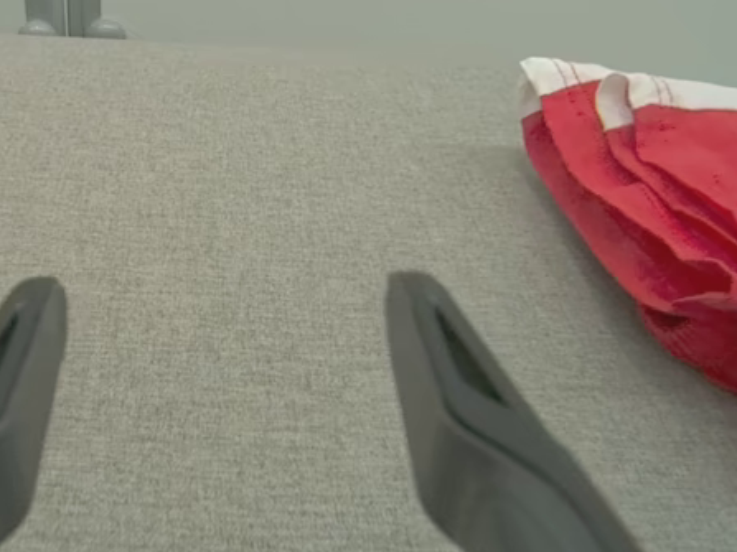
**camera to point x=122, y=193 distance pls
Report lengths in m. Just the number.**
0.285

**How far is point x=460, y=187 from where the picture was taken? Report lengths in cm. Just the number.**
33.6

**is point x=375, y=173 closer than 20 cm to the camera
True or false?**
False

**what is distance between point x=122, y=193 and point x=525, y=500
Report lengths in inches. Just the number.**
9.2

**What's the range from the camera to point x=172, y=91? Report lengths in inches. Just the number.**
14.1

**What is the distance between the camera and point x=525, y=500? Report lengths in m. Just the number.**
0.083

